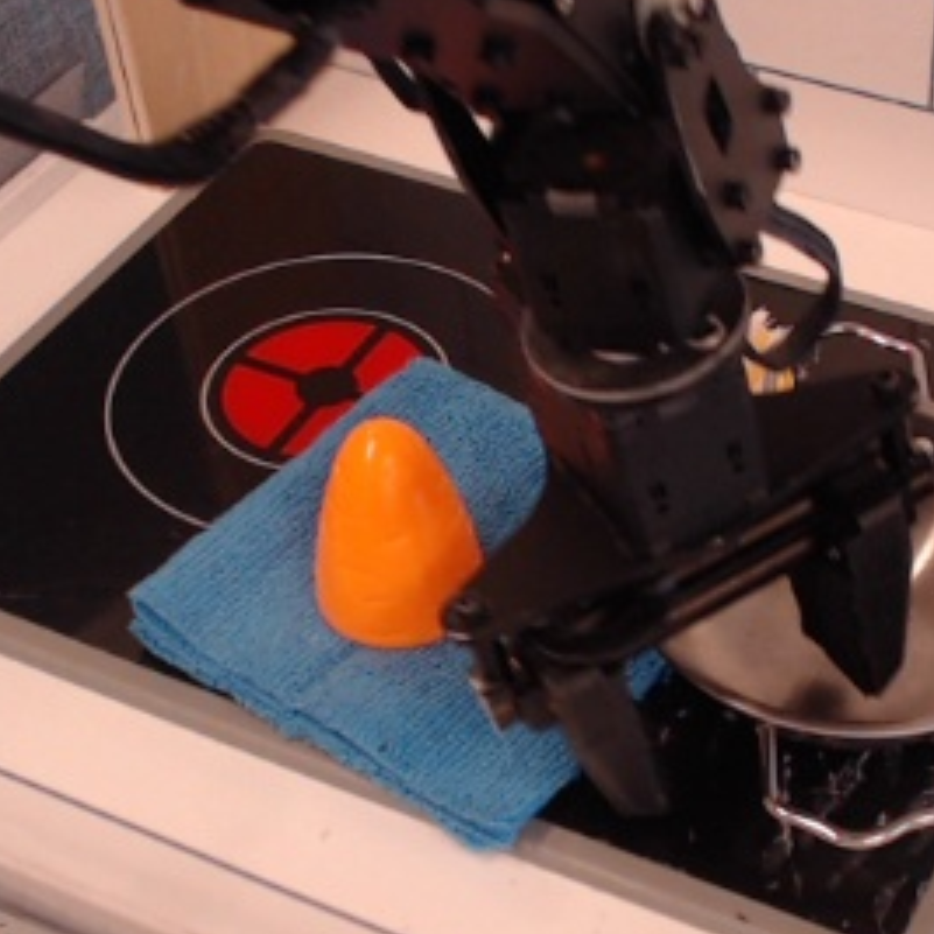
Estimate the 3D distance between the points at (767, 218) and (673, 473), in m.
0.05
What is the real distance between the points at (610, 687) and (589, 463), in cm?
4.3
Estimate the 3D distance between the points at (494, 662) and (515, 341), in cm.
6.1
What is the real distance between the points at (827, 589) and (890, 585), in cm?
1.9
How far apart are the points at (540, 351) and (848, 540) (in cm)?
7.9
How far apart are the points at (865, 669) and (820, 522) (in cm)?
4.0
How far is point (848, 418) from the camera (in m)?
0.41
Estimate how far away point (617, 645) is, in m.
0.41
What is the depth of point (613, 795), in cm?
42.4
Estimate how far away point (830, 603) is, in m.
0.44
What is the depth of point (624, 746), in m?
0.41
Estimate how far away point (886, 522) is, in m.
0.41
